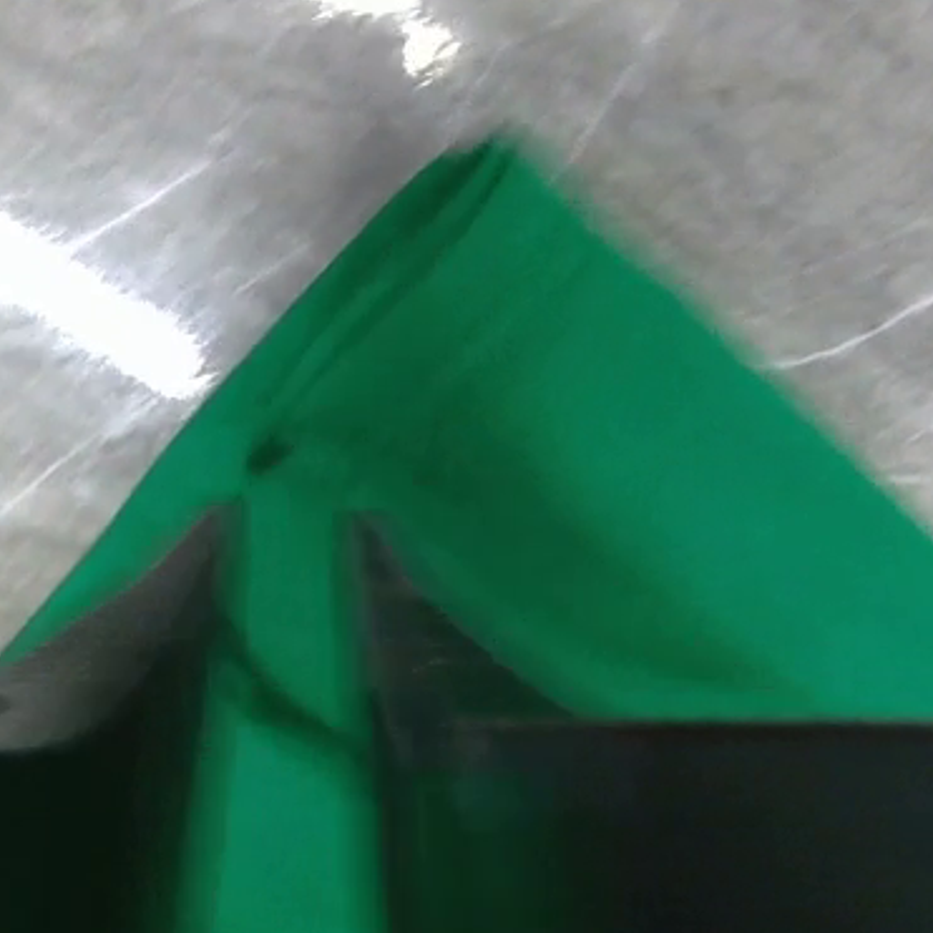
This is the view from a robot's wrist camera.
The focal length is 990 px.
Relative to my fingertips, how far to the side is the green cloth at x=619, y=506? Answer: That's 6.8 cm to the right.
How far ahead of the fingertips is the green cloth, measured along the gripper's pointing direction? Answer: About 3.7 cm, forward only.
